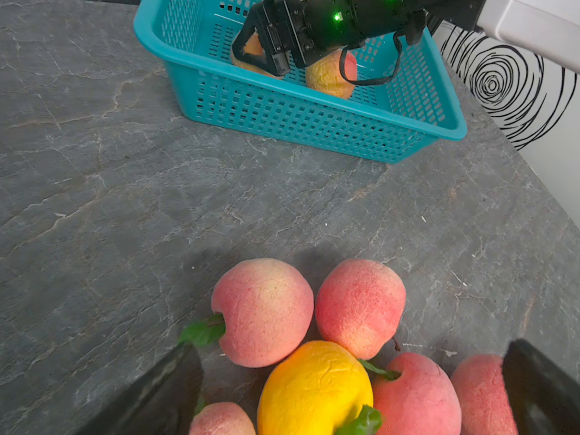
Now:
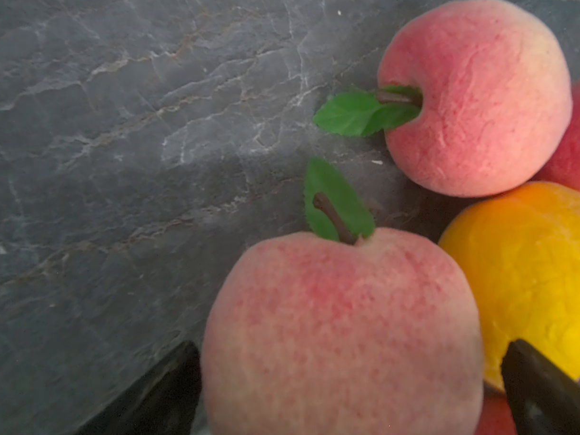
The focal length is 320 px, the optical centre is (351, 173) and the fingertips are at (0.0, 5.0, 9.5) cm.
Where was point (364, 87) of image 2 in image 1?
[202, 317]
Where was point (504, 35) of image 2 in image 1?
[251, 287]
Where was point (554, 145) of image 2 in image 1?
[297, 326]
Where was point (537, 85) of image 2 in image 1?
[270, 307]
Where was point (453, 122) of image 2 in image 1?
[235, 335]
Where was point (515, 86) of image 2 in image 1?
[259, 311]
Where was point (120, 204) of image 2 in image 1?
out of view
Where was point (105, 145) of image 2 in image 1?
[38, 407]
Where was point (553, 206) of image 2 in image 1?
[302, 360]
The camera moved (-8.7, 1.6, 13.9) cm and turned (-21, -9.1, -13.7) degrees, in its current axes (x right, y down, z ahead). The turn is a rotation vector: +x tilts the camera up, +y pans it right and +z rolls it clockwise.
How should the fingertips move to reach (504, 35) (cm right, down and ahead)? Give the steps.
Match in image 1: (251, 287)
Lens distortion: small
Corrected for the turn = (251, 287) rotated by (21, 9.1, 13.7) degrees = (299, 146)
Shift in x = 299 - 504 = -205 px
Pixels from centre = 299 - 351 = -52 px
Depth = (focal length * move right - pixels from centre * move ahead) / shift = (320 * (-8.7) - (-52) * 13.9) / (-205) = (-2784 - (-722.8)) / (-205) = -2061.2 / (-205) = 10.1 cm
Right of the camera ~ 4.8 cm
Down from the camera ~ -4.0 cm
Offset = (right, down, depth) - fingertips = (4.8, -4.0, 10.1) - (0.0, 5.0, 9.5) = (4.8, -9.0, 0.6) cm
Between the fingers? no
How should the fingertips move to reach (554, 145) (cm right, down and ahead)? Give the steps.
Match in image 1: (297, 326)
Lens distortion: small
Corrected for the turn = (297, 326) rotated by (21, 9.1, 13.7) degrees = (333, 189)
Shift in x = 333 - 554 = -221 px
Pixels from centre = 333 - 351 = -18 px
Depth = (focal length * move right - pixels from centre * move ahead) / shift = (320 * (-8.7) - (-18) * 13.9) / (-221) = (-2784 - (-250.2)) / (-221) = -2533.8 / (-221) = 11.5 cm
Right of the camera = (x - centre x) * depth / focal length = (554 - 351) * 11.5 / 320 = 7.3 cm
Down from the camera = (y - centre y) * depth / focal length = (145 - 173) * 11.5 / 320 = -1.0 cm
Offset = (right, down, depth) - fingertips = (7.3, -1.0, 11.5) - (0.0, 5.0, 9.5) = (7.3, -6.0, 2.0) cm
Between the fingers? no
